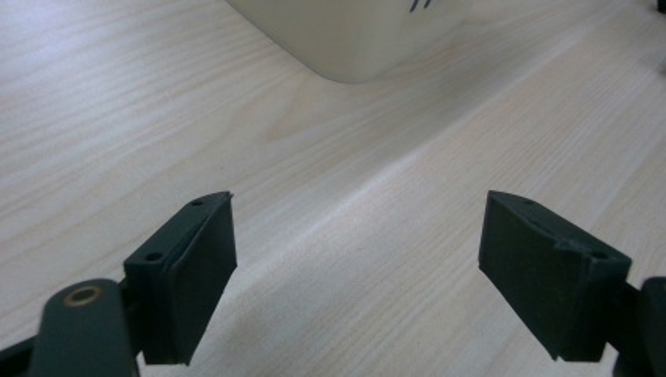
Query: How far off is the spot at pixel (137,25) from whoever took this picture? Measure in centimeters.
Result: 20.0 centimeters
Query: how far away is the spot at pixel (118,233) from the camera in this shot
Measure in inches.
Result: 5.3 inches
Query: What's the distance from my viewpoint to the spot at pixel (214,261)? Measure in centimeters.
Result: 8.5 centimeters
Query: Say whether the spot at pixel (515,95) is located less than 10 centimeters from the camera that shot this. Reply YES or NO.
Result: NO
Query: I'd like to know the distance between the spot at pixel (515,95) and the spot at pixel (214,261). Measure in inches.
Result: 8.2 inches
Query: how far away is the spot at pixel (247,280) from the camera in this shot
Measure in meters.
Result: 0.132 meters
